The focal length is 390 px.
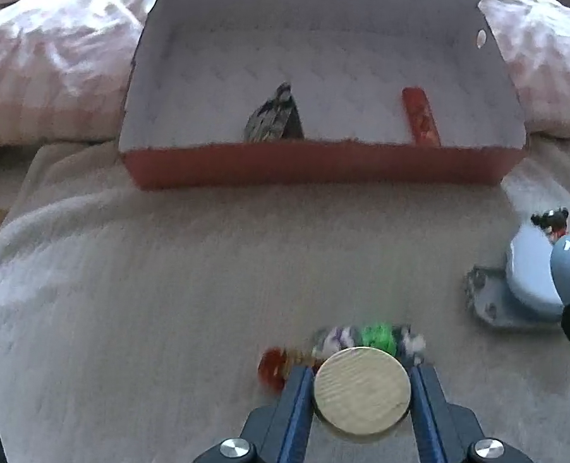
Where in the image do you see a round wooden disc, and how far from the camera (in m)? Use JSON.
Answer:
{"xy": [362, 394], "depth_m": 0.104}

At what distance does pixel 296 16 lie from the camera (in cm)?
30.9

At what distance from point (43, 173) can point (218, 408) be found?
0.249 metres

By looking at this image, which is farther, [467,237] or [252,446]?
[467,237]

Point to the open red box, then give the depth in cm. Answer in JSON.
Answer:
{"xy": [320, 167], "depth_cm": 24.4}

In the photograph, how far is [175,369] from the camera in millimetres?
164

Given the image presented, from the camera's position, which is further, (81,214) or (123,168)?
(123,168)

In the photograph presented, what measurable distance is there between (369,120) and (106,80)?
22.0 centimetres

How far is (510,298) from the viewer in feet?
0.586

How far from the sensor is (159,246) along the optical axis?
219 millimetres

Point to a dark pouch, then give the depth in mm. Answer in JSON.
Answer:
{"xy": [275, 119], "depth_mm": 239}

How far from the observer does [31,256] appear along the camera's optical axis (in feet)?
0.710

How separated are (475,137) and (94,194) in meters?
0.300

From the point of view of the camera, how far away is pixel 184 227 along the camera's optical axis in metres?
0.231

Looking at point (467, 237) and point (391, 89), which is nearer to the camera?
point (467, 237)

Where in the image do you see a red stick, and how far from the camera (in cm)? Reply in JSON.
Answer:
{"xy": [421, 116], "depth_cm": 27.9}

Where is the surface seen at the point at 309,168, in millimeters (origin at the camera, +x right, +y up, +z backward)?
(15, 40, -245)

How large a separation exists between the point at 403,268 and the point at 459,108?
0.592 feet

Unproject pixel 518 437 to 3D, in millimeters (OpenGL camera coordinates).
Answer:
(100, -90, -129)

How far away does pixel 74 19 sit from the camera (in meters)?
0.309

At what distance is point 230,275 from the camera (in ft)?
0.667
